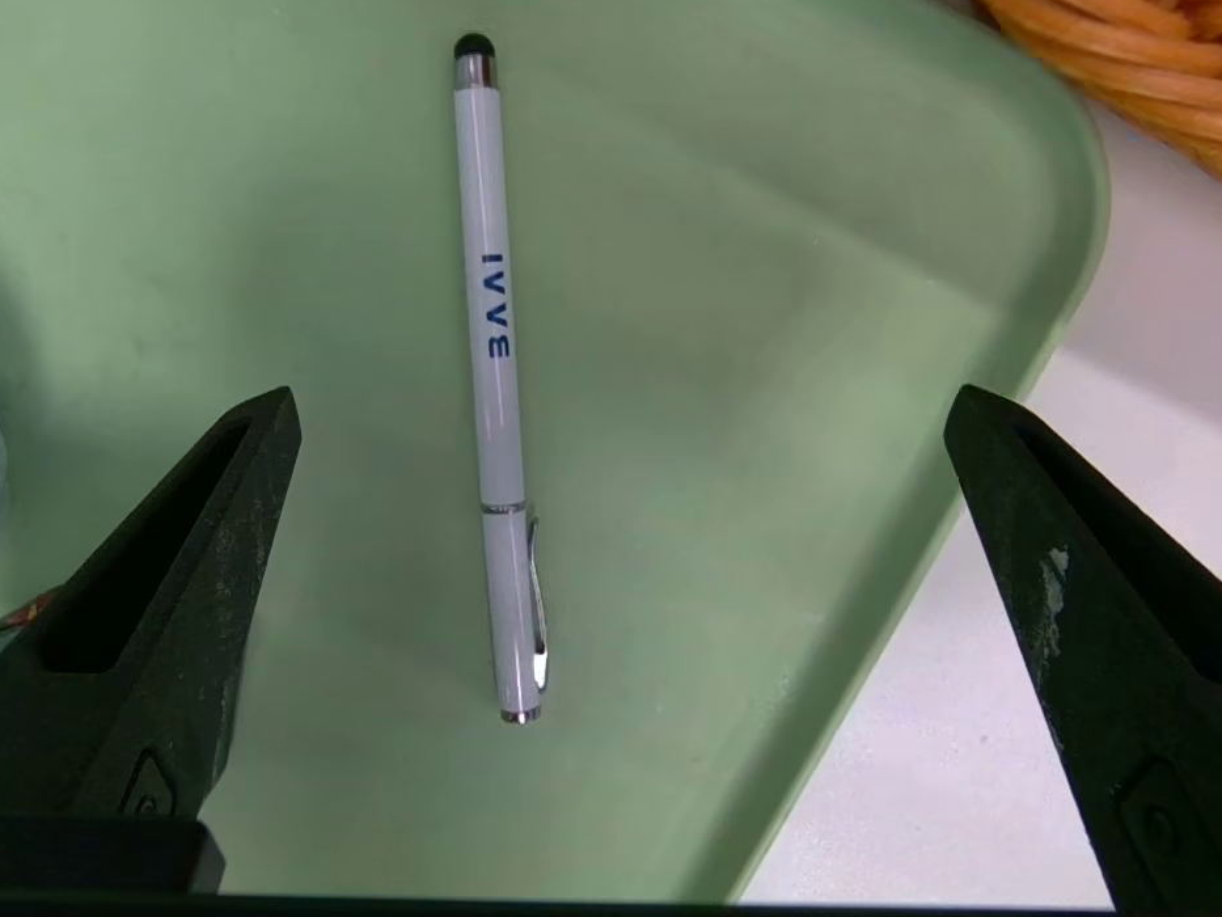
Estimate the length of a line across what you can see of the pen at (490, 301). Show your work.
Real span ≈ 14.6 cm
Edges: (469, 34), (525, 723)
Span in pixels = √((525 - 469)² + (723 - 34)²) = 691 px
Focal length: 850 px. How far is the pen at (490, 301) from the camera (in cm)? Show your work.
Depth = focal length · real span / span in pixels = 850 · 14.6 / 691 = 18.0 cm
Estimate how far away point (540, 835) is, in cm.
19.6
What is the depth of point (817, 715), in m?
0.188
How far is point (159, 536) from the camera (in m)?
0.088
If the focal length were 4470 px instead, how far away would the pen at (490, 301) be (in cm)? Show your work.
Depth = focal length · real span / span in pixels = 4470 · 14.6 / 691 = 94.4 cm
